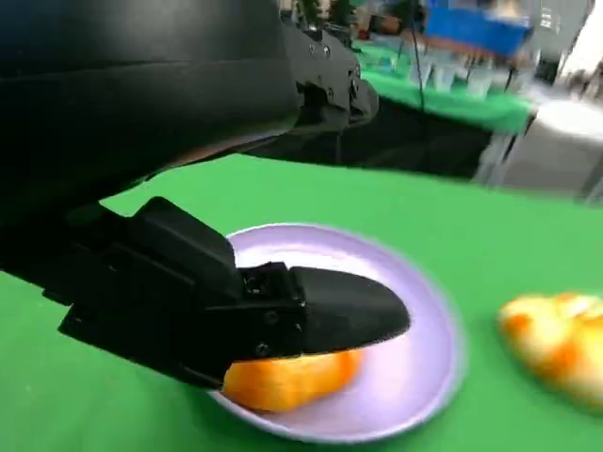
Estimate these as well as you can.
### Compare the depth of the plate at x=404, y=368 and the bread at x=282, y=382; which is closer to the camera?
The bread

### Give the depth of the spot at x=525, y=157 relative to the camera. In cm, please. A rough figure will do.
99cm

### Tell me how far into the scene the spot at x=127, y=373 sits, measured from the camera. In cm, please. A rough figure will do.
21cm

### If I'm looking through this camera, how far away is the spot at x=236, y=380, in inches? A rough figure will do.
8in

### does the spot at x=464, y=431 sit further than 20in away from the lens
No

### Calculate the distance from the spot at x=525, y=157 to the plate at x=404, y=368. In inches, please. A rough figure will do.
38in

